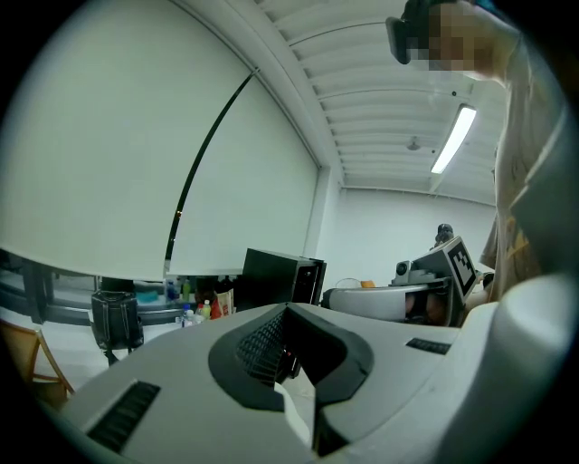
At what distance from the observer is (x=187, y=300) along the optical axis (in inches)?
38.96

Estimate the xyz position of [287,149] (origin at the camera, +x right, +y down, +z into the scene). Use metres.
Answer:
(-0.030, -0.935, 1.398)

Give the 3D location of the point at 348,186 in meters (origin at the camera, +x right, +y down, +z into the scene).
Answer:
(1.328, -1.064, 2.865)

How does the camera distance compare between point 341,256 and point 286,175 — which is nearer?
point 286,175

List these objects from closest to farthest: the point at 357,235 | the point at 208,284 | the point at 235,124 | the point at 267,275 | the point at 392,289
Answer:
the point at 392,289
the point at 267,275
the point at 235,124
the point at 208,284
the point at 357,235

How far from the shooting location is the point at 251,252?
79.0 centimetres

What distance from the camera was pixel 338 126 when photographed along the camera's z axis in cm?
162.7

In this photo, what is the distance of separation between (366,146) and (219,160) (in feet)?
7.275

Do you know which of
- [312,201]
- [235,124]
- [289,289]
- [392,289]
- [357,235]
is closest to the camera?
[392,289]

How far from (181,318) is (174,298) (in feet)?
1.211

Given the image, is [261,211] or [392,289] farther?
[261,211]

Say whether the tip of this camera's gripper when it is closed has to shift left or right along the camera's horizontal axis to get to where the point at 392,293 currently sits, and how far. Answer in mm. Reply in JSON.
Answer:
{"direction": "right", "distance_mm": 88}

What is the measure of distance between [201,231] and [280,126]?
1290 mm

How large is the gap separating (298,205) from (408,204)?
2485 millimetres

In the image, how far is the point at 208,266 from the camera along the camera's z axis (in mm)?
830

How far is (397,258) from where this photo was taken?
229.9cm

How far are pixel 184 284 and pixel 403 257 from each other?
11.235 feet

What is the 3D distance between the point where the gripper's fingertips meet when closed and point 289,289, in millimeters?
574

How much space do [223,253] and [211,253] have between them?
0.307 ft

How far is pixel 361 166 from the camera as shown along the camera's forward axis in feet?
7.791

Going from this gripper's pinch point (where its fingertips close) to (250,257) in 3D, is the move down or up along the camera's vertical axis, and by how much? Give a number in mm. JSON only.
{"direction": "down", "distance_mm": 93}

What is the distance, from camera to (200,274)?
2.566ft

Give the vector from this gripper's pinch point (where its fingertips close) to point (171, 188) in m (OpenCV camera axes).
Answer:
(-0.639, -0.290, 0.467)

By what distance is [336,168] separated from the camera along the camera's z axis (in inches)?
92.90

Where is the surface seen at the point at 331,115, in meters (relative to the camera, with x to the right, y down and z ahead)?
(0.563, -1.595, 1.474)

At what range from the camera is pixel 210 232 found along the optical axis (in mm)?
822

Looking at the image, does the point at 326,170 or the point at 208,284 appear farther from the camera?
the point at 326,170
